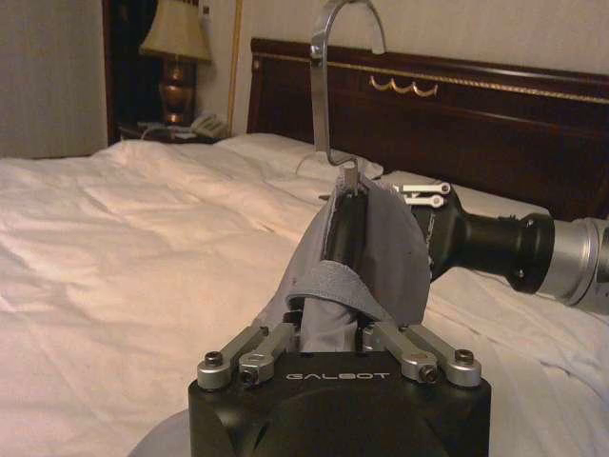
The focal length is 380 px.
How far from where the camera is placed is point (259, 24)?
7.423 feet

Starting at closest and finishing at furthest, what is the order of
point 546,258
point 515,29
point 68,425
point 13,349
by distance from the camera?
point 546,258 < point 68,425 < point 13,349 < point 515,29

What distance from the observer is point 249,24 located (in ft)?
7.558

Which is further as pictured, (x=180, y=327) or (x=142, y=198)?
(x=142, y=198)

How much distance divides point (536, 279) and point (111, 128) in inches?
151.05

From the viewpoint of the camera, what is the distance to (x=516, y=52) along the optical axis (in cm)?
157.0

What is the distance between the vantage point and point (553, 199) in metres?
1.566

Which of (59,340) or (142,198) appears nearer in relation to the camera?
(59,340)

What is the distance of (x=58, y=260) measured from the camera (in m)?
0.741

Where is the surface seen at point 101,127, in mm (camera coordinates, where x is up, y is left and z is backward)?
(983, 1904, -3466)

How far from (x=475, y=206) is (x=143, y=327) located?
122.8 centimetres

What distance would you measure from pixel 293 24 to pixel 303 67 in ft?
0.916

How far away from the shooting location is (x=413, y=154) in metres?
1.865

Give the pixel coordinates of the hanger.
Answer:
(321, 116)

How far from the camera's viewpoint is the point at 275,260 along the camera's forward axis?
2.902 ft

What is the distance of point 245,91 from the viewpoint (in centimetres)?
243.7

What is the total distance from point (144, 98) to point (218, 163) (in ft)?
7.450

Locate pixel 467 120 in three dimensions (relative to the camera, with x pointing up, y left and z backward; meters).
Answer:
(0.507, -0.731, -1.685)
